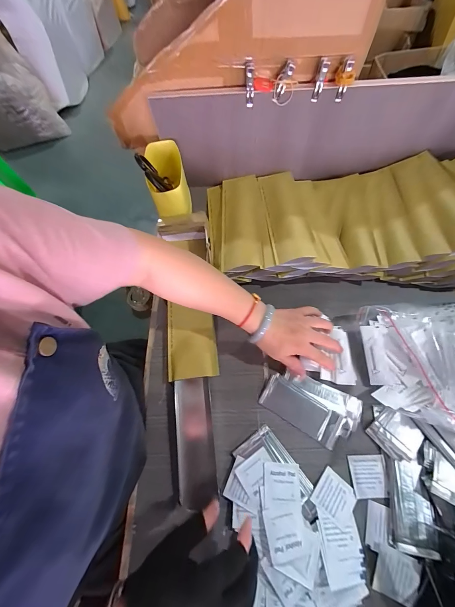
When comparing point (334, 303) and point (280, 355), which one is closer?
point (280, 355)

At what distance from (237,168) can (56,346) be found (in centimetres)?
52.3

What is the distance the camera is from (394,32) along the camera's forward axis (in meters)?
1.450

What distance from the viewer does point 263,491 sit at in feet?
1.169

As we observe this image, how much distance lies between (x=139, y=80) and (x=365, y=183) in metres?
0.491

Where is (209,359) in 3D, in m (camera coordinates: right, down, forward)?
(-0.030, 0.091, 0.428)

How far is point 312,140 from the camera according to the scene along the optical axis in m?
0.484

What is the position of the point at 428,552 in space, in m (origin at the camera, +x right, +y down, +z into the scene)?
(0.247, 0.304, 0.320)

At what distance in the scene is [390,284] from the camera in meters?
0.480

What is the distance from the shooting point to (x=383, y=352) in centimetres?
41.0

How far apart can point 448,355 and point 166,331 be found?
1.425 feet

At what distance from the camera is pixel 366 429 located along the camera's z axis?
38.5cm

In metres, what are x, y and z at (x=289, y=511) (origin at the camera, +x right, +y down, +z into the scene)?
(0.081, 0.270, 0.345)

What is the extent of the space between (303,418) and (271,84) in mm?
572

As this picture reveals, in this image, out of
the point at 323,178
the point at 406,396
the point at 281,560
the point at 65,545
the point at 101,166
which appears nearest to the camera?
the point at 65,545

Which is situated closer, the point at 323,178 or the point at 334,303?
the point at 334,303

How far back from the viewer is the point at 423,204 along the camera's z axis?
463 mm

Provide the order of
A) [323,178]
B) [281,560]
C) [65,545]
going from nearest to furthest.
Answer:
[65,545] < [281,560] < [323,178]

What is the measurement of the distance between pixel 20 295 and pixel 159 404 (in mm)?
281

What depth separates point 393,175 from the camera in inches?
20.59

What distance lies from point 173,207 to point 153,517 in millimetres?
488

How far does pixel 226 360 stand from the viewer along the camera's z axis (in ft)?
1.456

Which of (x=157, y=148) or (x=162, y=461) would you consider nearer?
(x=162, y=461)
